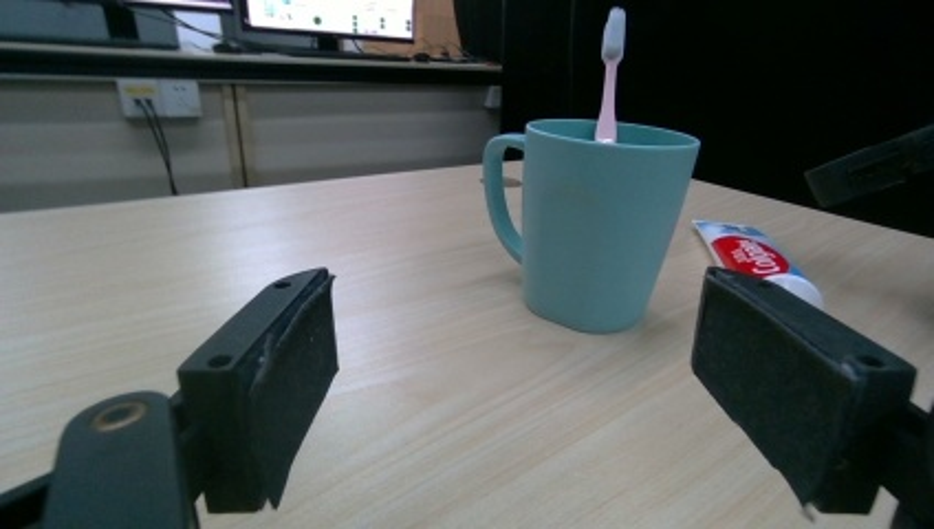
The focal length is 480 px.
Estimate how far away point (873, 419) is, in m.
0.063
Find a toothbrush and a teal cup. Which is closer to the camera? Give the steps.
Toothbrush: at (613, 31), depth ≈ 28.4 cm
Teal cup: at (604, 190), depth ≈ 21.8 cm
Depths: 21.8 < 28.4
Answer: teal cup
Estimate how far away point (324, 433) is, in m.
0.181
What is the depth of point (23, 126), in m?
1.038
